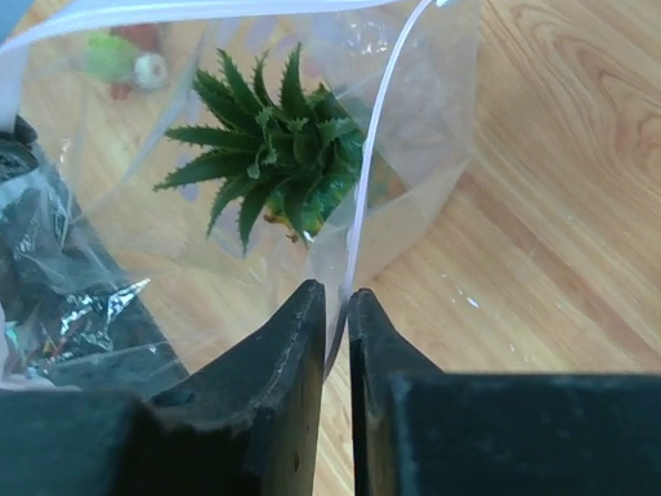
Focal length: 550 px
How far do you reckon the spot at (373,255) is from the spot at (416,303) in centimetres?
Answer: 5 cm
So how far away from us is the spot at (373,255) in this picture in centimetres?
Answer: 37 cm
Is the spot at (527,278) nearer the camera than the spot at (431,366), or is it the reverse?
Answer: the spot at (431,366)
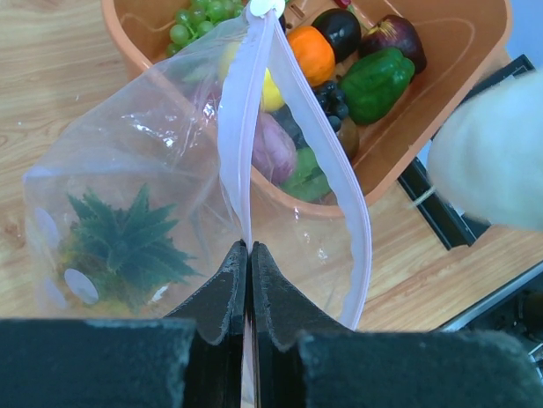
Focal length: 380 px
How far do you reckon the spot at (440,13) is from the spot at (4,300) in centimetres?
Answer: 57 cm
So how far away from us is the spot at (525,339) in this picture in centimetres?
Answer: 51 cm
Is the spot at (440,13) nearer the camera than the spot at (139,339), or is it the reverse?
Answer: the spot at (139,339)
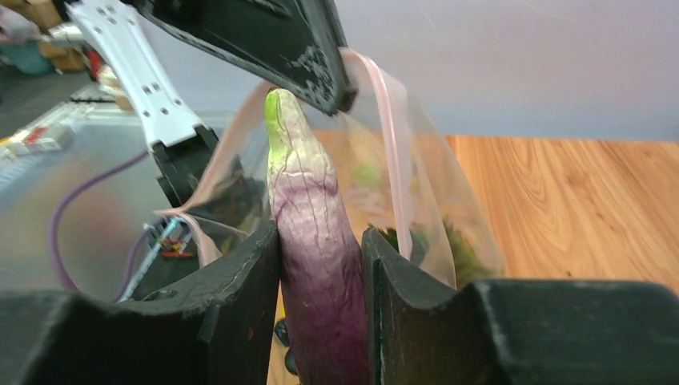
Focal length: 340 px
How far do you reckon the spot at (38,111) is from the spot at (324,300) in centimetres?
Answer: 337 cm
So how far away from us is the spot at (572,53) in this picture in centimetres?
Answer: 53 cm
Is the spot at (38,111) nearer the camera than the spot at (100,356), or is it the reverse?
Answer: the spot at (100,356)
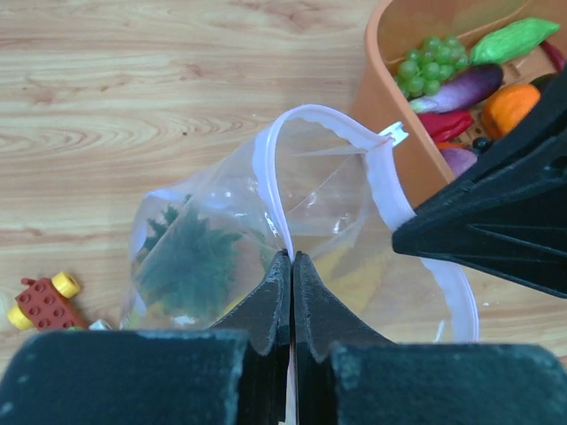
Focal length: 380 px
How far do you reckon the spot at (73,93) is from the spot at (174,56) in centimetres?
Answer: 13 cm
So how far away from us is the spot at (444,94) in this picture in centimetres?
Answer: 44 cm
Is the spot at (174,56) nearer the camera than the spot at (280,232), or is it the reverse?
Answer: the spot at (280,232)
